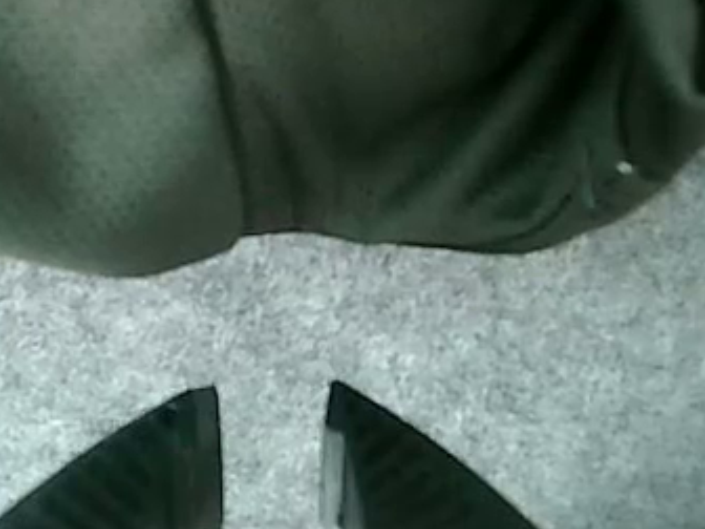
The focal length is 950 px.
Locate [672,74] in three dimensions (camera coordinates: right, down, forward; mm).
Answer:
(25, -15, 77)

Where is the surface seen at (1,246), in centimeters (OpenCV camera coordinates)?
(-3.6, -0.2, 9.4)

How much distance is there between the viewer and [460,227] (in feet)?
0.366

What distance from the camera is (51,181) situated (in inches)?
3.70

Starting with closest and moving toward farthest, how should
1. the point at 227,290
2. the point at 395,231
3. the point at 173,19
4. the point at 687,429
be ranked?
the point at 173,19
the point at 395,231
the point at 227,290
the point at 687,429

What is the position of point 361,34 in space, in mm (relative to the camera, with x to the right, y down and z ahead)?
(1, -24, 99)

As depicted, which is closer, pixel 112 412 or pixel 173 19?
pixel 173 19

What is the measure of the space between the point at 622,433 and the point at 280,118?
111 millimetres

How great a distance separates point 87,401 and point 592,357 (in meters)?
0.094

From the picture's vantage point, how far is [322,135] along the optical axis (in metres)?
0.108

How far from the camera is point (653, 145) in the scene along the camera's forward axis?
90 millimetres

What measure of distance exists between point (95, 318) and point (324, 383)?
0.043 m

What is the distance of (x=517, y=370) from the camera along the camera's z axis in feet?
0.581

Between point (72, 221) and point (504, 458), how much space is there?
0.112m

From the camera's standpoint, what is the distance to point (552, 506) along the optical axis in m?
0.189

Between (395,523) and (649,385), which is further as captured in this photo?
(649,385)

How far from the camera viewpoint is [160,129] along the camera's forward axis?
0.098 meters

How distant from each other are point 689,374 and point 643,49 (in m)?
0.118

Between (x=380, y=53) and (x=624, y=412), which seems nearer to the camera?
(x=380, y=53)

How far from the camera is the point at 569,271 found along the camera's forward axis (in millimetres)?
171

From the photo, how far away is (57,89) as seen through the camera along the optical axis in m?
0.092

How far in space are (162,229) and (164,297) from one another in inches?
2.51

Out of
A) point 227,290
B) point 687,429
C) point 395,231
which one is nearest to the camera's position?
point 395,231
